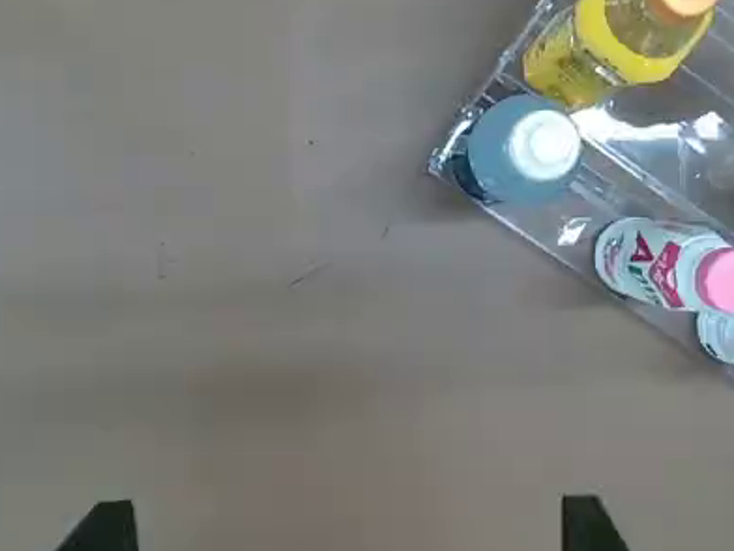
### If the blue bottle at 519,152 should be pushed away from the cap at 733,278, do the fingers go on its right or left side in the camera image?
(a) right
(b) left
a

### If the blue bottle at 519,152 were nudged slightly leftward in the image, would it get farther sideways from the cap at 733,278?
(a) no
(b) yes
b

